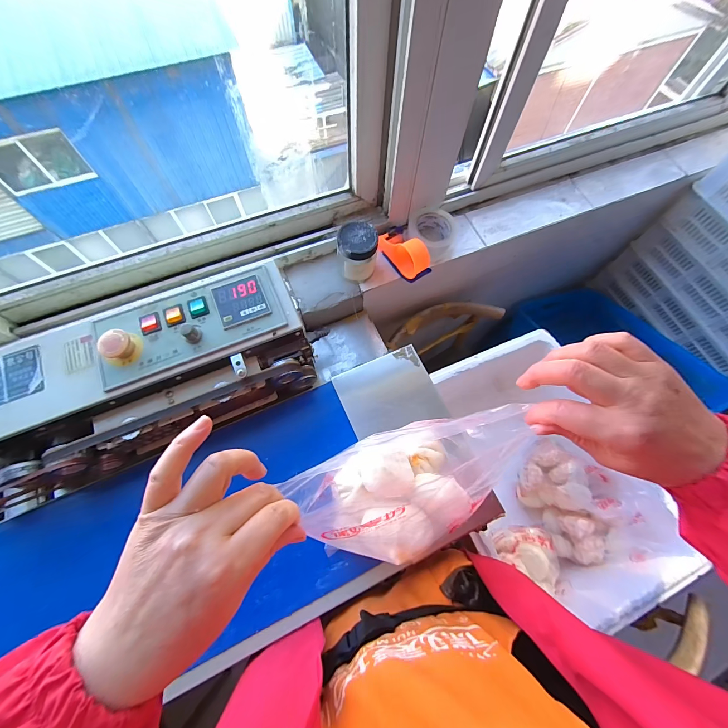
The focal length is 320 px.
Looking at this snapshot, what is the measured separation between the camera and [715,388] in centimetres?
107.6

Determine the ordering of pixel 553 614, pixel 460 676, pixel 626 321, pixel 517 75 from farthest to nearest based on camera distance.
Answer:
pixel 626 321
pixel 517 75
pixel 553 614
pixel 460 676

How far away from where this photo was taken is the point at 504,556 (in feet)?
2.54

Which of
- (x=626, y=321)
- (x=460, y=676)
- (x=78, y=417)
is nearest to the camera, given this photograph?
(x=460, y=676)

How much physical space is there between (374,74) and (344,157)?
156mm

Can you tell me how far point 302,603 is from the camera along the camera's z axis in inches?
17.46

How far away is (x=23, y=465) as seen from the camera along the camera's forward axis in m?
0.42

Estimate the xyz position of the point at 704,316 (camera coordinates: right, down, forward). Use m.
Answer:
(1.110, -0.154, 1.047)

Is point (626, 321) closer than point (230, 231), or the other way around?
point (230, 231)

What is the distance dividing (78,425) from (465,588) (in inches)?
21.73

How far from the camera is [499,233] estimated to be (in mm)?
808

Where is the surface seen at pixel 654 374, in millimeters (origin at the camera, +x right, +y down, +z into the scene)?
(204, 8, 225)

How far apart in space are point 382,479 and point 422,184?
633mm

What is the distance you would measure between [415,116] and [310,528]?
0.66 m

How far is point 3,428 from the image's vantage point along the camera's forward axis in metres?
0.40

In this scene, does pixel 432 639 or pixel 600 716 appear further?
pixel 432 639

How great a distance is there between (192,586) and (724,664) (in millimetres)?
916

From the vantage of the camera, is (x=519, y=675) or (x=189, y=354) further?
(x=189, y=354)

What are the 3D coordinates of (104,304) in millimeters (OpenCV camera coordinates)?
(-537, -123, 665)

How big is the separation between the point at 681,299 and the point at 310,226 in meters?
1.26

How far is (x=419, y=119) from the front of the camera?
56.1 centimetres

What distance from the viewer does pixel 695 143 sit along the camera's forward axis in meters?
0.94

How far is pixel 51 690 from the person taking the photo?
162mm
